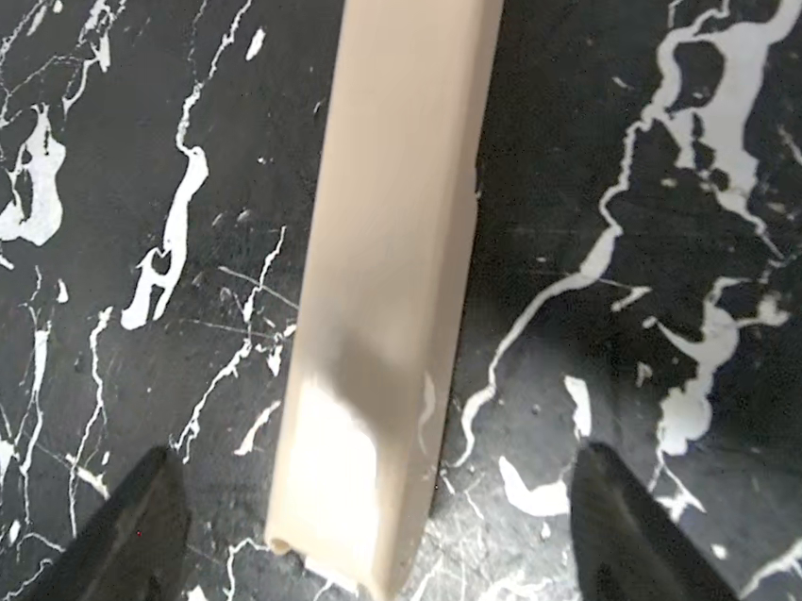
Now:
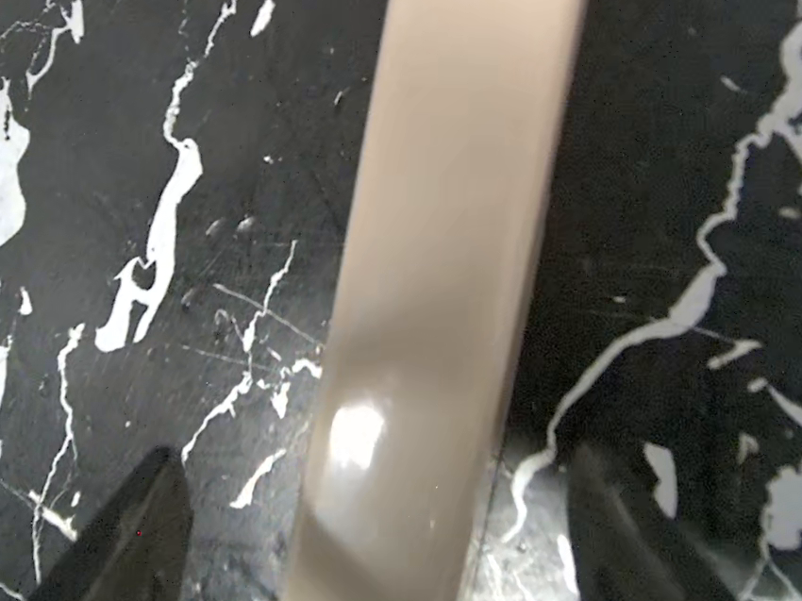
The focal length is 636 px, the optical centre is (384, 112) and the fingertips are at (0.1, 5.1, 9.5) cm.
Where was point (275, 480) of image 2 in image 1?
[271, 429]
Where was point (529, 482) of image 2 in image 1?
[475, 415]
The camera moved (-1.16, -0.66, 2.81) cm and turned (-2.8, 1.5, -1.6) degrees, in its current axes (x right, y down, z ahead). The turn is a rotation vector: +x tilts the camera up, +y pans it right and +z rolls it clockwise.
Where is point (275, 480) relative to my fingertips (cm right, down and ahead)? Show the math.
Same point in image 1: (271, 429)
Lens distortion: small
Corrected for the turn = (271, 429) rotated by (2.8, -1.5, 1.6) degrees = (248, 389)
Disparity in y = 389 − 480 = -91 px
Pixels from centre = 389 − 112 = 277 px
Depth = (focal length × move down − pixels from centre × move ahead) / disparity = (636 × (-0.66) − 277 × 2.81) / (-91) = (-419.76 − 778.37) / (-91) = -1198.13 / (-91) = 13.2 cm
Right of the camera ≈ -2.3 cm
Down from the camera ≈ 7.1 cm
From the fingertips = (right, down, depth) − fingertips = (-2.3, 7.1, 13.2) − (0.1, 5.1, 9.5) = (-2.4, 2.0, 3.7) cm
Would closing now pinch that exact spot? no
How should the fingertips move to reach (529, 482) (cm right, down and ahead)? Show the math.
Same point in image 1: (475, 415)
Lens distortion: small
Corrected for the turn = (475, 415) rotated by (2.8, -1.5, 1.6) degrees = (448, 379)
Disparity in y = 379 − 482 = -103 px
Pixels from centre = 379 − 112 = 267 px
Depth = (focal length × move down − pixels from centre × move ahead) / disparity = (636 × (-0.66) − 267 × 2.81) / (-103) = (-419.76 − 750.27) / (-103) = -1170.03 / (-103) = 11.4 cm
Right of the camera ≈ 2.6 cm
Down from the camera ≈ 6.2 cm
From the fingertips = (right, down, depth) − fingertips = (2.6, 6.2, 11.4) − (0.1, 5.1, 9.5) = (2.5, 1.1, 1.9) cm
Would closing now pinch that exact spot? no
